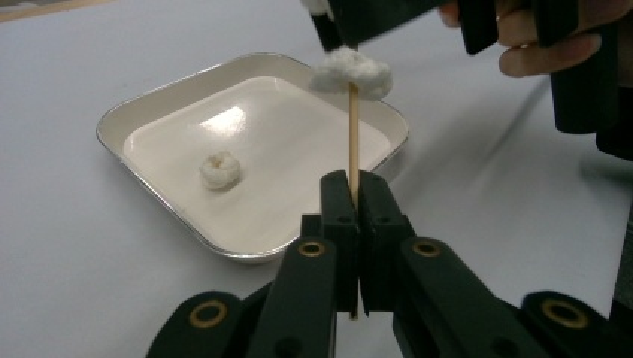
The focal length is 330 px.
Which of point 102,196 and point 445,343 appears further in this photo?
point 102,196

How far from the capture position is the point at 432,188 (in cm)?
19.7

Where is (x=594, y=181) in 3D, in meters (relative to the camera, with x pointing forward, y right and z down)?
(0.211, 0.182, 0.001)

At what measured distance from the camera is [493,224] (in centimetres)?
18.0

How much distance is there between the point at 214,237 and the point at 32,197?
10.3 cm

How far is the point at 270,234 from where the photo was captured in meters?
0.164

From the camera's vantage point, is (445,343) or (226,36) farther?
(226,36)

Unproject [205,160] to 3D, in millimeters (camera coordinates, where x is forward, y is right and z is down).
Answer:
(180, -62, -11)

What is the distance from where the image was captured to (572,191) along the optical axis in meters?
0.202

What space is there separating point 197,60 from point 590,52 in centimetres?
27.3

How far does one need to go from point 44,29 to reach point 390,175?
0.352 meters

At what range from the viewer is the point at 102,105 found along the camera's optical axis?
231 millimetres

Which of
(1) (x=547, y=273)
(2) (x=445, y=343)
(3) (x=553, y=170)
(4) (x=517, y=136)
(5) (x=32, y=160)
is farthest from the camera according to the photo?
(4) (x=517, y=136)

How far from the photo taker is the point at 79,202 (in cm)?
17.1

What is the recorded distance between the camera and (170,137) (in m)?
0.209

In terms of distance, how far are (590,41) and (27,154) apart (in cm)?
29.6

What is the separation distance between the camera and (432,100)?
26.8 centimetres
